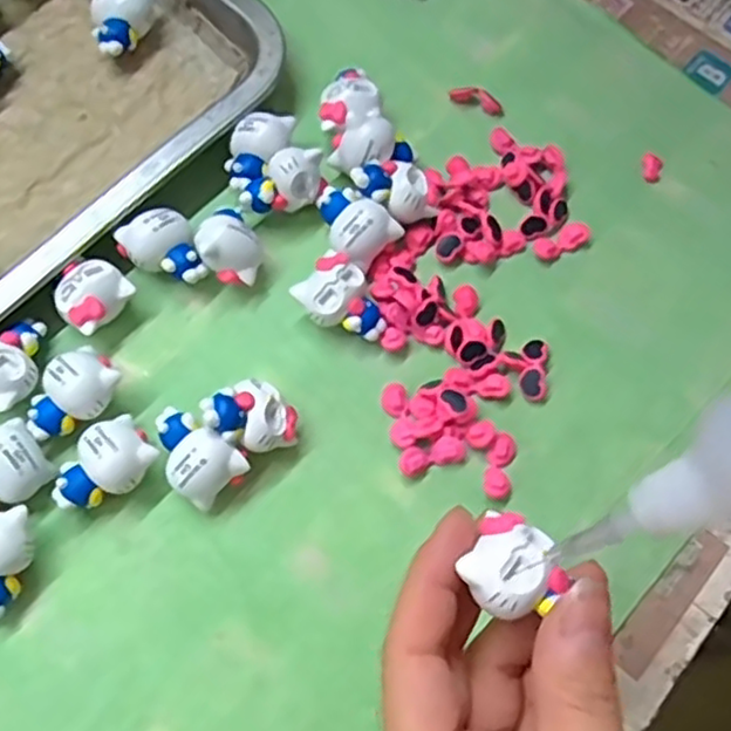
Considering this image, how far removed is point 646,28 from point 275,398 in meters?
0.249

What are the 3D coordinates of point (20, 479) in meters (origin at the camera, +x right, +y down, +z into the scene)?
(-0.113, 0.037, 0.250)

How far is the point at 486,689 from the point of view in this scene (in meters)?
0.201

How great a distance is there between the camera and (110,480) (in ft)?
0.825

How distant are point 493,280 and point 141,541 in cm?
16.3

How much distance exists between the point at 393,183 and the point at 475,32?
0.105m

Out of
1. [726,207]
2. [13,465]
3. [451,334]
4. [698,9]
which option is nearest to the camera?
[13,465]

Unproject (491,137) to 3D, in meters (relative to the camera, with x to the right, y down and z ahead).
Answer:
(0.053, -0.096, 0.323)

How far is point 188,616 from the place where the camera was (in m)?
0.254

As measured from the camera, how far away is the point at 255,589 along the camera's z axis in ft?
0.842

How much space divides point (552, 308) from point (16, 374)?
19.7 cm

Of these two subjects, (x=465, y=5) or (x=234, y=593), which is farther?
(x=465, y=5)

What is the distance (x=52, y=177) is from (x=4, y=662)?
182mm

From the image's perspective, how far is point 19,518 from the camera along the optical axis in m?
0.247

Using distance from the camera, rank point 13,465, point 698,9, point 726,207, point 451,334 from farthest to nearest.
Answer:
1. point 698,9
2. point 726,207
3. point 451,334
4. point 13,465

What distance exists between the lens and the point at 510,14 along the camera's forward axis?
1.147ft

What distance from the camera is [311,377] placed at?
284 mm

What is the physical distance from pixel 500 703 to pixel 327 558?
0.264 feet

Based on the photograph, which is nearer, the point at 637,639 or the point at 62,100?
the point at 637,639

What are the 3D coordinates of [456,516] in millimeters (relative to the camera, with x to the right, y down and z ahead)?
(24, 39, 199)

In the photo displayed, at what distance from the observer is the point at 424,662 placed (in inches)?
7.01

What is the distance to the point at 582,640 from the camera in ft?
0.569

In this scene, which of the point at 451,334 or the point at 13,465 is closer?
the point at 13,465
